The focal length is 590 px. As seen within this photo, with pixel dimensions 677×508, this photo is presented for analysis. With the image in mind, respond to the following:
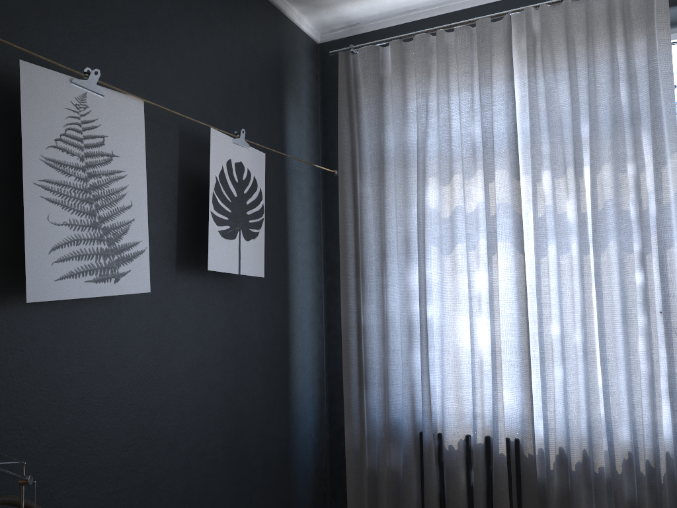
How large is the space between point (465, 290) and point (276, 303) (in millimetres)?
940

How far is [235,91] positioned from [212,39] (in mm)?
242

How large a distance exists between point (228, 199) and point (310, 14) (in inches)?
56.6

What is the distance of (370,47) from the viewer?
3.14 meters

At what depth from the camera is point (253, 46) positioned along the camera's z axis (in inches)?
112

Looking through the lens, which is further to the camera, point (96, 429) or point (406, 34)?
point (406, 34)

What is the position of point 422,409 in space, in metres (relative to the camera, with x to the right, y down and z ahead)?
(0.42, 0.72, 2.90)

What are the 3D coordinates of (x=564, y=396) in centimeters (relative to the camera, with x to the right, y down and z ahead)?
(101, 59, 261)

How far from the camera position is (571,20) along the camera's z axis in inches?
106

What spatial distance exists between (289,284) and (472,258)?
0.93 metres

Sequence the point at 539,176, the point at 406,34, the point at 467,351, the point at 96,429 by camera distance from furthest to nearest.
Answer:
the point at 406,34 → the point at 467,351 → the point at 539,176 → the point at 96,429

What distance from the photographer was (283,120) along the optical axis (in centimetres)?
307

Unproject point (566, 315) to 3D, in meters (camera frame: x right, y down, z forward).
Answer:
(1.02, 0.23, 2.62)

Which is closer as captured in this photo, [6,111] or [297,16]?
[6,111]

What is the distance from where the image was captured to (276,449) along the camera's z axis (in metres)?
2.83

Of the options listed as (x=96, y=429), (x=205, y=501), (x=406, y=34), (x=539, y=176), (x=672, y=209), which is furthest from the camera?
(x=406, y=34)

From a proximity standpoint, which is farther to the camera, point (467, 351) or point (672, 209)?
point (467, 351)

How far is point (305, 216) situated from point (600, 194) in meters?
1.49

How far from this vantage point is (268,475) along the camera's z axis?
2.76 metres

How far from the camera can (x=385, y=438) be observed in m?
2.98

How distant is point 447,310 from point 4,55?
2083 millimetres

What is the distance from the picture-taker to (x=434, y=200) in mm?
2986

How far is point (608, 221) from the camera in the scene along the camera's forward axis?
2.61 m
